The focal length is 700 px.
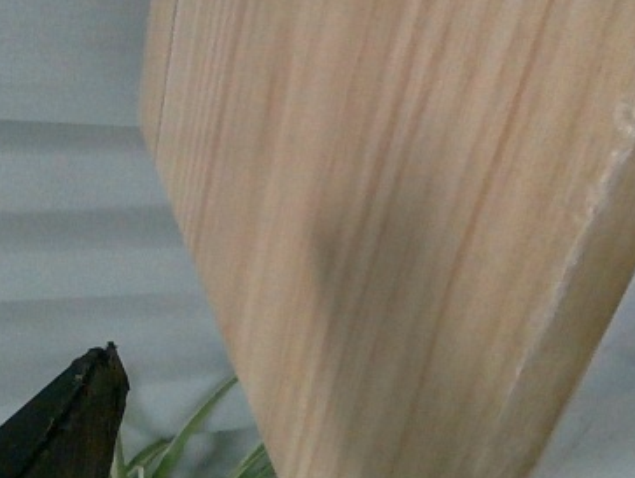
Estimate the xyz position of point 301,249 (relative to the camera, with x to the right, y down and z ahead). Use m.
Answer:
(-0.003, 0.002, 0.149)

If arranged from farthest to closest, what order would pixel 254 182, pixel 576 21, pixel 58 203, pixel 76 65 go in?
pixel 58 203
pixel 76 65
pixel 254 182
pixel 576 21

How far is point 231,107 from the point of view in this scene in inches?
7.57

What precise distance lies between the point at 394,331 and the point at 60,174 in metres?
0.313

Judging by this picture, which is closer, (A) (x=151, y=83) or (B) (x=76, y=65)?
(A) (x=151, y=83)

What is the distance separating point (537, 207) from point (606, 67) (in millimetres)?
18

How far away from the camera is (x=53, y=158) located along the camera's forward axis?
0.377 m

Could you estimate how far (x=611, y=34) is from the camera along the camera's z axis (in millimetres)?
74

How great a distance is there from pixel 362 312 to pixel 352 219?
0.055ft

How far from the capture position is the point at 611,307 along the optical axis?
8.7 centimetres

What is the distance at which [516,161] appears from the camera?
0.286 ft

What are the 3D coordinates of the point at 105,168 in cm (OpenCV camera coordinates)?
(-11.9, -4.0, 39.2)

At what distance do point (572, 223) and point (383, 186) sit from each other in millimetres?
42

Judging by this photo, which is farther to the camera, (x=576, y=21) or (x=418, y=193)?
(x=418, y=193)

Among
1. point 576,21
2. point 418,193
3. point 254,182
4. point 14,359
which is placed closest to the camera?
point 576,21

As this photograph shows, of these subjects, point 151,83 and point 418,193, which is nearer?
point 418,193

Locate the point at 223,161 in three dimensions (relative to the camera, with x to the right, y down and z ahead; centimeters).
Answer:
(-2.7, -2.2, 20.1)

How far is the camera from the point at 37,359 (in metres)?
0.447

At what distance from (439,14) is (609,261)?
4.4 cm

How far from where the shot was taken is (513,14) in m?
0.087

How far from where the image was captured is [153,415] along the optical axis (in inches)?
19.66

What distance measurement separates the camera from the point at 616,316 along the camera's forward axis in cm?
8.9

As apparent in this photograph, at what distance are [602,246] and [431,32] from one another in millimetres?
43
